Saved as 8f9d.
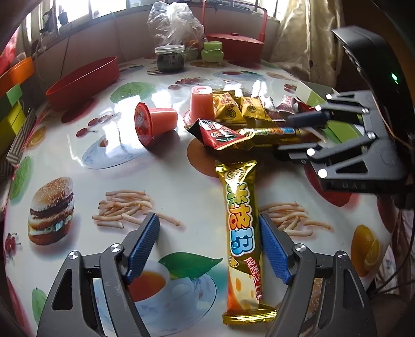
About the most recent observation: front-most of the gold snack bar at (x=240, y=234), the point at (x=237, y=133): the gold snack bar at (x=240, y=234)
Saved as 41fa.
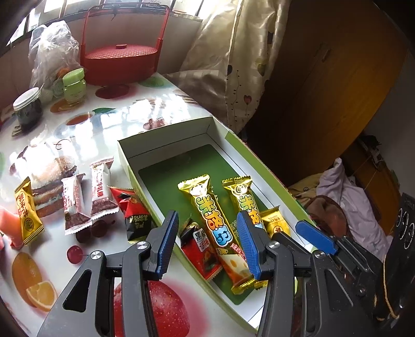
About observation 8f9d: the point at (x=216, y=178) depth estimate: 15 centimetres
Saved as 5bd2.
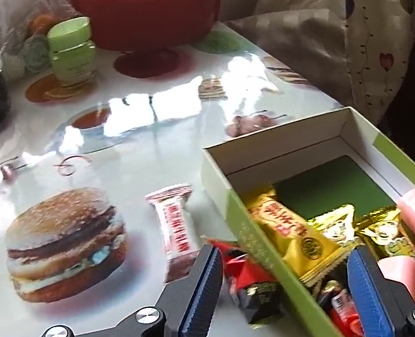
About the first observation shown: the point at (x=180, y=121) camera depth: 19 centimetres
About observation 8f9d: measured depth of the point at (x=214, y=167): 15 centimetres
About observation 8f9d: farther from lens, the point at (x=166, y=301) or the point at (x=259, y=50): the point at (x=259, y=50)
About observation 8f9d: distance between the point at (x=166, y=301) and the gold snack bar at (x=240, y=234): 7 centimetres
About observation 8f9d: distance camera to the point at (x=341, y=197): 14 centimetres
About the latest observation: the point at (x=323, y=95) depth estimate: 34 centimetres
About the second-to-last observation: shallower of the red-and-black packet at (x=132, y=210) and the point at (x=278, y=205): the red-and-black packet at (x=132, y=210)
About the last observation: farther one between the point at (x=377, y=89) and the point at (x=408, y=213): the point at (x=377, y=89)
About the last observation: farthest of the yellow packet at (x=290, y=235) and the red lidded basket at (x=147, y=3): the red lidded basket
